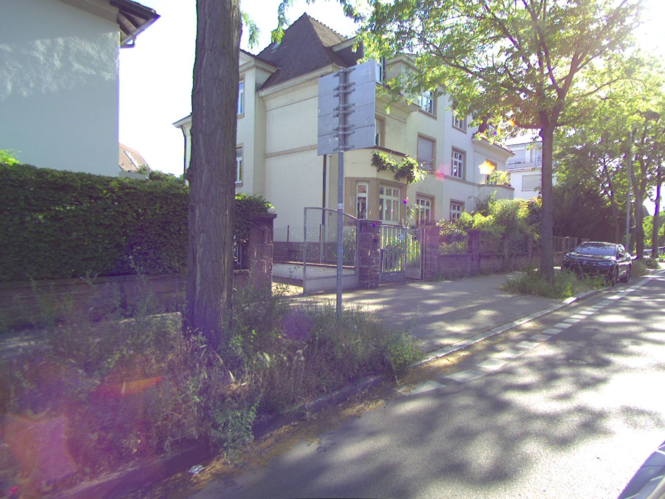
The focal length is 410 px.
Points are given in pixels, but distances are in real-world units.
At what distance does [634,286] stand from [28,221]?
1773 cm

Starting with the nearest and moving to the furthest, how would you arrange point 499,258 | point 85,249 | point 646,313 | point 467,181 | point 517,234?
point 85,249
point 646,313
point 499,258
point 517,234
point 467,181

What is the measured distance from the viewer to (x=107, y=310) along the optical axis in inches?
252

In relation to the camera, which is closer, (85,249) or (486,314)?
(85,249)

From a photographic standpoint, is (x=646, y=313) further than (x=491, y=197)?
No

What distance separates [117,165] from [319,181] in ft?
27.4

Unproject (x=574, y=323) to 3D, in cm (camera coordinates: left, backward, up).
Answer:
(-463, -786, -135)

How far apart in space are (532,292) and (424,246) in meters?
3.59

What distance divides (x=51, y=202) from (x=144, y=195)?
126cm

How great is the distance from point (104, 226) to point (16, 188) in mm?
1236

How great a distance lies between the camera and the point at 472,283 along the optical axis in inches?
508

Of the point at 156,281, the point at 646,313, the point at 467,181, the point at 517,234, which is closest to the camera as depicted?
the point at 156,281

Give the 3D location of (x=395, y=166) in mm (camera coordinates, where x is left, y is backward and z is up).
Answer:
(-2809, -18228, 3564)

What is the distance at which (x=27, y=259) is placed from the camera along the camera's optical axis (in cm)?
560

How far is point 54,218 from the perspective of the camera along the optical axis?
5.80 metres

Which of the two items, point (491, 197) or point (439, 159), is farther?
point (491, 197)

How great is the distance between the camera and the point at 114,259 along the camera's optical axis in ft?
21.3

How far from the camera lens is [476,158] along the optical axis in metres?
27.6

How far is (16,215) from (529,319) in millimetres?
8689

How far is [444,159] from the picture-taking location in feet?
80.2

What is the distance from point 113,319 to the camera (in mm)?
6242

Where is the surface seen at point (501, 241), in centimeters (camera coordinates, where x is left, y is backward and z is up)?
(-763, -1847, 33)

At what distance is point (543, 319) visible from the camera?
819cm
